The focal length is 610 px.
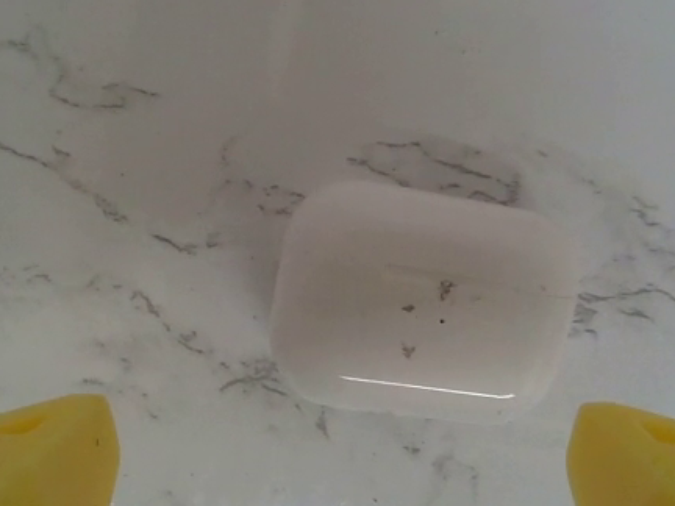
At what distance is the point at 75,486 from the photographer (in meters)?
0.083

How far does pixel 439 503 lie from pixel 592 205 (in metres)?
0.077

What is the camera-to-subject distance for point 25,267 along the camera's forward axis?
0.120m

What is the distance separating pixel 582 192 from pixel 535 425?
0.055 m

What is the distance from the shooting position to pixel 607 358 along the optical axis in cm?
14.3

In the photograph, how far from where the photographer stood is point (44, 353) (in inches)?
4.85

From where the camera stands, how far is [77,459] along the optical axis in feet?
0.273

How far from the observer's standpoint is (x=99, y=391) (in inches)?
4.96

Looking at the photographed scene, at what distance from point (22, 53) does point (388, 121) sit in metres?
0.072

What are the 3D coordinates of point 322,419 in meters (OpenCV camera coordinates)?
(-0.003, 0.036, 0.135)

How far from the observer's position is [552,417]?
0.470 ft

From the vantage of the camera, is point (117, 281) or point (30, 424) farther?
point (117, 281)

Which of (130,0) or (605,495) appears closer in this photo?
(605,495)

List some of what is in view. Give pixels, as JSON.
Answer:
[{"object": "closed white charging case", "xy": [422, 299]}]

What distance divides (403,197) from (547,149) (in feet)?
0.114

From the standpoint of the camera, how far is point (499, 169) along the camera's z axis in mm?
132

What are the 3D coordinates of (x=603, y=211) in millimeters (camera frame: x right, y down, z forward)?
(60, -9, 137)
